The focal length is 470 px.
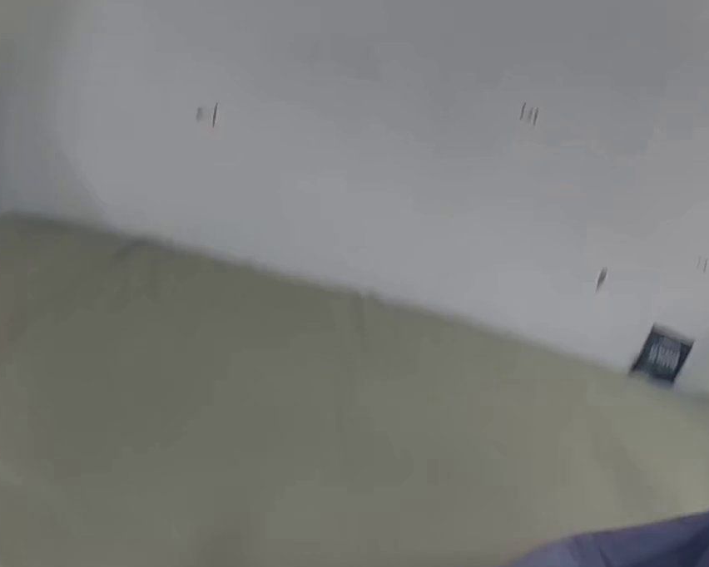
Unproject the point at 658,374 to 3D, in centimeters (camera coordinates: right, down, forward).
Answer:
(80.2, 21.0, 106.0)

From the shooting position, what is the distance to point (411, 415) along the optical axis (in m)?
0.644

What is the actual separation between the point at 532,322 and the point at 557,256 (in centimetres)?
17.1

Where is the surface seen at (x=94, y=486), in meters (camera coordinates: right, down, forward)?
(-0.261, 0.175, 0.392)

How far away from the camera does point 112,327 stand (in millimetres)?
655

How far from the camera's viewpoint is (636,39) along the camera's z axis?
0.835 m

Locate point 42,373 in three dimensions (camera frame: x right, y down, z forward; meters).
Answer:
(-0.397, 0.084, 0.518)

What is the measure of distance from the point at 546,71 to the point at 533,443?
29.61 inches

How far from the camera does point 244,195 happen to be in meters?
1.056

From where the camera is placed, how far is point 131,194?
1.082 m

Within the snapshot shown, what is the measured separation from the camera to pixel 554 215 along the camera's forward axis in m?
0.985

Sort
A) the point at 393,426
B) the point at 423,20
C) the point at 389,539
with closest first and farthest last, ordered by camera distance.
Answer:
1. the point at 389,539
2. the point at 393,426
3. the point at 423,20

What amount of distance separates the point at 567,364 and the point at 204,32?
3.677 ft

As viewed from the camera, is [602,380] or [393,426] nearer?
[393,426]

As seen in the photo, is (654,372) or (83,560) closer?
(83,560)

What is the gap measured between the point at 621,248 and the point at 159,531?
3.444ft

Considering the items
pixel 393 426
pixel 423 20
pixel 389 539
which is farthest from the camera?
pixel 423 20

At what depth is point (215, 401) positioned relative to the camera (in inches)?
22.14

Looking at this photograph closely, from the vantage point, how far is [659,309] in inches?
39.77

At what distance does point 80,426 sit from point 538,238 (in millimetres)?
931

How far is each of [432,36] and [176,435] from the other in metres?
0.861

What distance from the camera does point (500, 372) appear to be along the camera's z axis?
870 mm

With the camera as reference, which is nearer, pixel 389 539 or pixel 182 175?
pixel 389 539
